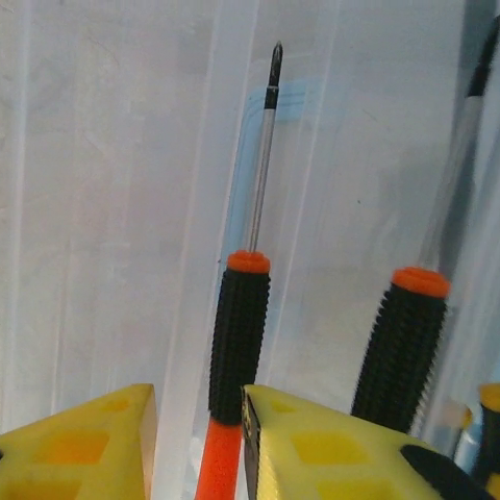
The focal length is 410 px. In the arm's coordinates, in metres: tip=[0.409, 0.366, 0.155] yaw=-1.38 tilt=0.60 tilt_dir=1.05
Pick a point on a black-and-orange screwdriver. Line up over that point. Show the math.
Black-and-orange screwdriver: pixel (239, 333)
Where the gripper would land: (227, 379)
Error right in the image ≈ 0.003 m
Error up in the image ≈ 0.013 m
Image right, in the arm's axes = (cos(yaw), sin(yaw)) = (cos(-1.38), sin(-1.38)) = (0.190, -0.982)
Image up, in the arm's axes = (-sin(yaw), cos(yaw)) = (0.982, 0.190)
Move = error right × image right + error up × image up = 0.003 × (0.190, -0.982) + 0.013 × (0.982, 0.190) = (0.013, 0.000) m
New position = tip + move = (0.409, 0.366) + (0.013, 0.000) = (0.422, 0.366) m
Length of the move = √(0.013² + 0.000²) = 0.013 m
Lined up already (within 0.02 m)? 0.013 < 0.02, so yes
